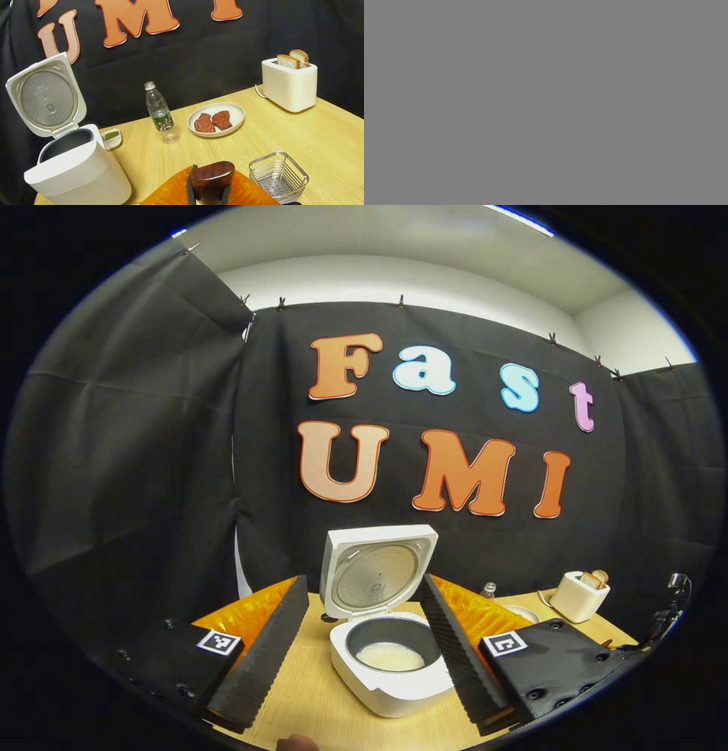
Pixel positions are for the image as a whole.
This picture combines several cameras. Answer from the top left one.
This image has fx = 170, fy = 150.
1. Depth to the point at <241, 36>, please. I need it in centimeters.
Around 71.2 centimeters.
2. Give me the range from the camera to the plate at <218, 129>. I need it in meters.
It's 0.515 meters away.
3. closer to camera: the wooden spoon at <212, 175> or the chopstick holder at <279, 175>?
The wooden spoon.
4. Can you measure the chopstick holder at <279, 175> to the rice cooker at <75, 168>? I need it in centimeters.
Just about 37.6 centimeters.
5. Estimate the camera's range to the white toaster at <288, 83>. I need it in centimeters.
The camera is 42.2 centimeters from the white toaster at <288, 83>.
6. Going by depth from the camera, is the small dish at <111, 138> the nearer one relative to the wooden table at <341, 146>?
nope
